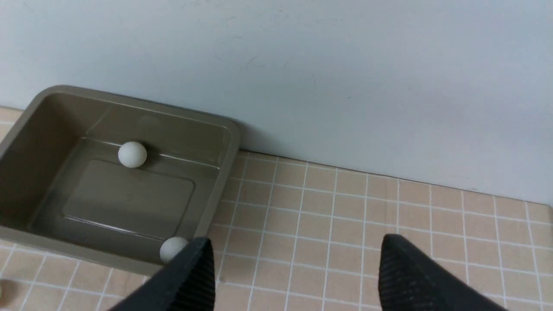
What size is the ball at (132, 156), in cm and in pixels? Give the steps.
Physical size ≈ 3.9 cm
Opposite edges: (132, 141), (132, 167)
Apparent size = 167 - 141 = 26 px
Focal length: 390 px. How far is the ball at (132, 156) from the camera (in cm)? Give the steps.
Distance from the camera = focal length * physical size / apparent size = 390 * 3.9 / 26 = 58.5 cm
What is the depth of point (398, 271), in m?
0.10
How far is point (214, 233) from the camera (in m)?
0.56
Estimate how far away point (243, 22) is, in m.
0.41
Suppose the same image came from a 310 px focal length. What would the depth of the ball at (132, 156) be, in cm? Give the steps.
Distance from the camera = focal length * physical size / apparent size = 310 * 3.9 / 26 = 46.5 cm
